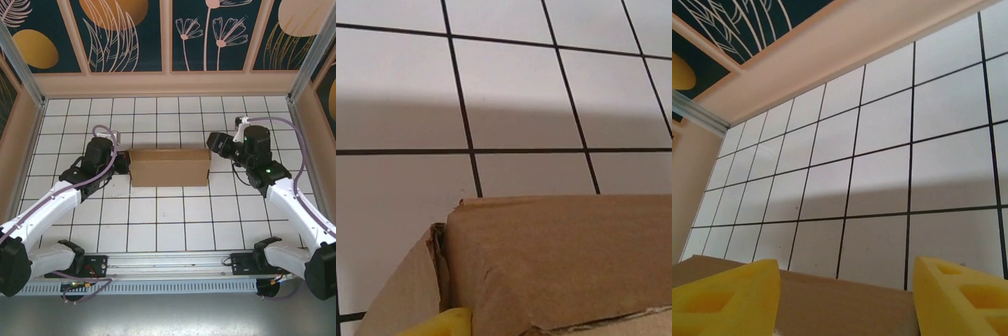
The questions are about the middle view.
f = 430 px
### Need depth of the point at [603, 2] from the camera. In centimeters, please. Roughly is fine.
44 cm.

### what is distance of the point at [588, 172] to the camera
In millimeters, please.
343 mm.

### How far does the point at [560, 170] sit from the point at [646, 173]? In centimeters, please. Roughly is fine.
8 cm.

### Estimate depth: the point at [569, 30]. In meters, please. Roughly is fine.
0.40 m.

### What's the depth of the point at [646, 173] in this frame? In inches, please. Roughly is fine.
15 in.

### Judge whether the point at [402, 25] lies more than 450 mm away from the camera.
No.

